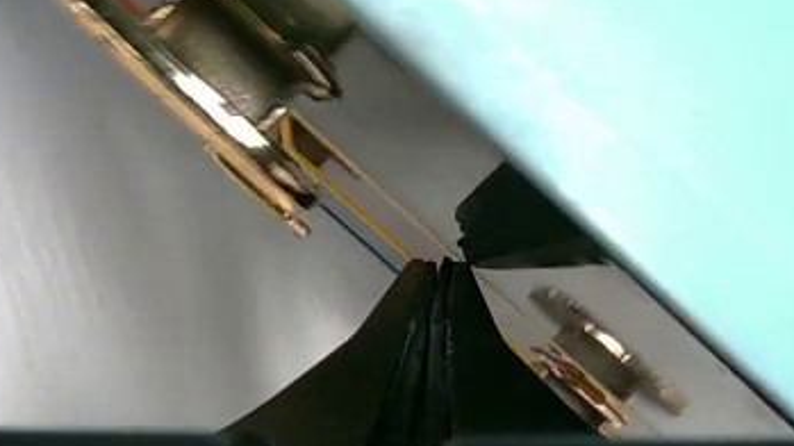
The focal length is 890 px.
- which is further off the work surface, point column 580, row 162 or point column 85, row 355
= point column 580, row 162
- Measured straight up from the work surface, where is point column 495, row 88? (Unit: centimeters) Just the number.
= 23.3
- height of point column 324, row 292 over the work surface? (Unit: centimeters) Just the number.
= 0.0
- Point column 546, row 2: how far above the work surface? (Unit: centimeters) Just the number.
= 23.2
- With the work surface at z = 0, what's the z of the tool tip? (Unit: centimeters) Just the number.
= 15.3
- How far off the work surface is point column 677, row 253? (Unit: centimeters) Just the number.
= 23.3
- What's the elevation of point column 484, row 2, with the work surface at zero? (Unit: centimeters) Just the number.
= 23.3
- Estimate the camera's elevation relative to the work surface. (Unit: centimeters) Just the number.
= 30.2
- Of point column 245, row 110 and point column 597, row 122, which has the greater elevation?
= point column 597, row 122
